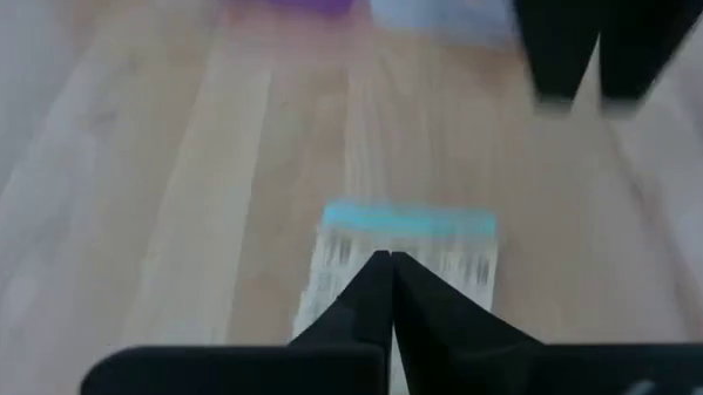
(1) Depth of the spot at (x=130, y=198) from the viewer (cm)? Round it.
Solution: about 20 cm
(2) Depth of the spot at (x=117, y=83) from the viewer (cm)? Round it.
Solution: about 25 cm
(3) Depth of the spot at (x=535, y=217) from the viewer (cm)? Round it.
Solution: about 18 cm
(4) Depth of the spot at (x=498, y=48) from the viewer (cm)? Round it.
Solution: about 24 cm
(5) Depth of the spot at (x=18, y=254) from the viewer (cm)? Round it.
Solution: about 19 cm
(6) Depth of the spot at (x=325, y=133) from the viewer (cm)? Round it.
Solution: about 22 cm
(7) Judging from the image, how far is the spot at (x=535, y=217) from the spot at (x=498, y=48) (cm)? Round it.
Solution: about 12 cm
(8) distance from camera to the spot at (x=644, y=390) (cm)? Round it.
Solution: about 4 cm
